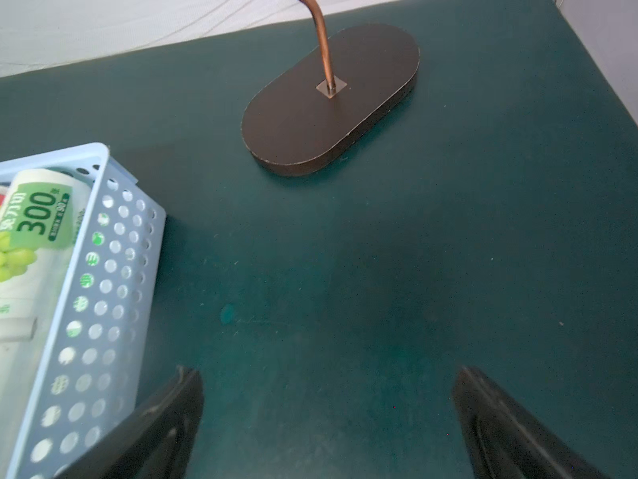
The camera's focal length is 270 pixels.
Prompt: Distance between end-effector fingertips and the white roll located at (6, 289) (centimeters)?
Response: Roughly 22.3 cm.

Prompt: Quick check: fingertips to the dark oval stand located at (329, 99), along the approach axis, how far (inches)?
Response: I'd say 10.5 in.

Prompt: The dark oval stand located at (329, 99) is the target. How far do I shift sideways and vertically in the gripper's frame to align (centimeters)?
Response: You'd move 0.2 cm right and 7.9 cm up.

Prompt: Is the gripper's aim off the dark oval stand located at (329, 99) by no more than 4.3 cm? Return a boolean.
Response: False

